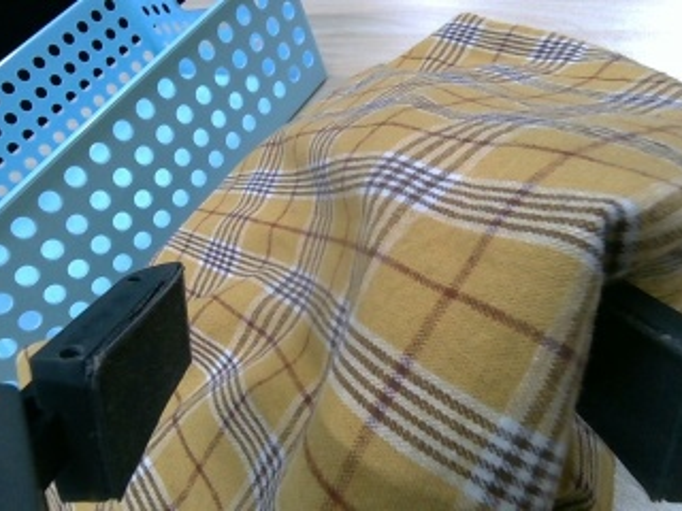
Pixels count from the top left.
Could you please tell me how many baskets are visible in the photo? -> There is one basket visible.
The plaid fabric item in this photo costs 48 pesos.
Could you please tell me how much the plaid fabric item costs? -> The plaid fabric item costs 48 pesos.
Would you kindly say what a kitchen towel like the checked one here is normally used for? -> It is normally used for drying dishes or hands and wiping surfaces.
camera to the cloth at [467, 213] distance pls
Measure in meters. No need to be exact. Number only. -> 0.07
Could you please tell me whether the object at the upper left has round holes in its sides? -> Yes, it does.
